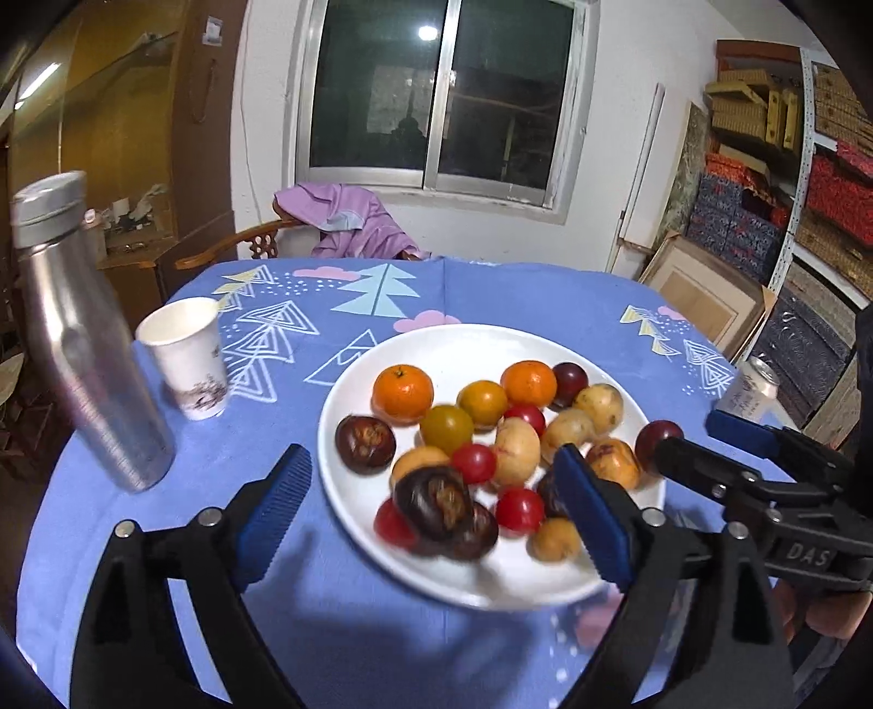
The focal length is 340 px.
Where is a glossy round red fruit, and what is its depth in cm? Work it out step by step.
Location: (474, 461)
Edge pixels: (462, 445), (488, 480)
Size in pixels = sqrt((488 - 462)^2 + (480 - 445)^2) = 44 px
True size: about 2.6 cm
Distance from the camera = focal length * true size / size in pixels = 340 * 2.6 / 44 = 20.1 cm
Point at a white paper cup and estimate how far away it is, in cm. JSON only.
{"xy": [201, 375], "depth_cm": 21.3}
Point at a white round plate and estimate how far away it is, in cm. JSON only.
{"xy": [459, 355], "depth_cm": 31.5}
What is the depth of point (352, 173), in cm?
122.3
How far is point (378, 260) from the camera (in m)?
0.514
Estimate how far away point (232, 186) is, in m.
1.040
